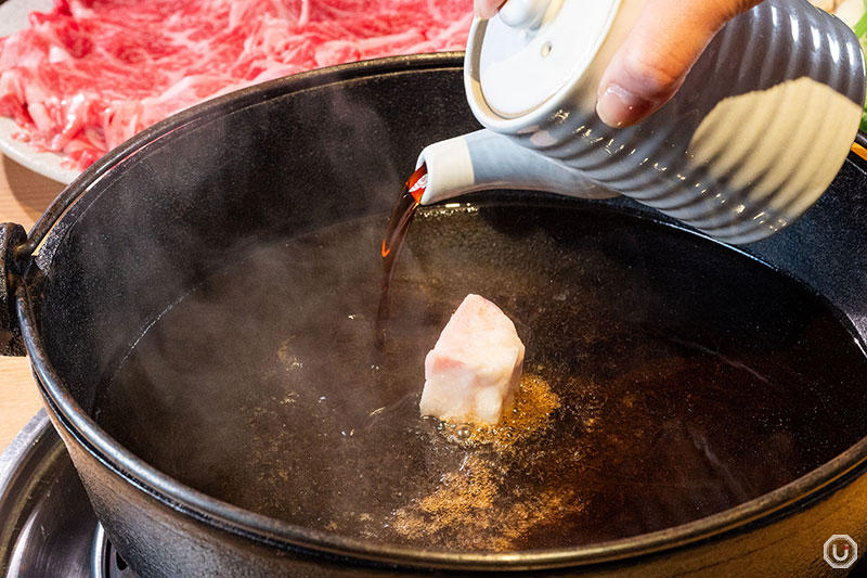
The overall length of the pitcher spout works out to 5.6 cm.
The estimated depth of the white fat cube from the camera is 31.6 cm.
The true width of the white fat cube is 2.5 cm.
